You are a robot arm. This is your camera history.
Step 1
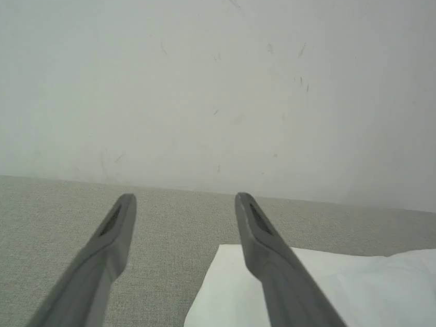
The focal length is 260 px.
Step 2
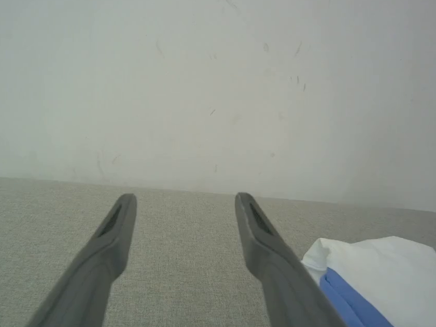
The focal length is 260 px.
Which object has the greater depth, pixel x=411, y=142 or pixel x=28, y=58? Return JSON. {"value": "pixel x=411, y=142"}
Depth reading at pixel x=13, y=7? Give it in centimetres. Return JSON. {"value_cm": 41.1}
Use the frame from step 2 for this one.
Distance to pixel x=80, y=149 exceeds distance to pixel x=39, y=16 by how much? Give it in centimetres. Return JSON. {"value_cm": 11.3}
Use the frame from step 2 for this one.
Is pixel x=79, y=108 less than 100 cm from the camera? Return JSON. {"value": true}
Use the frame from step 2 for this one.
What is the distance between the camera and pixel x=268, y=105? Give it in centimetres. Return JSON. {"value_cm": 55.8}
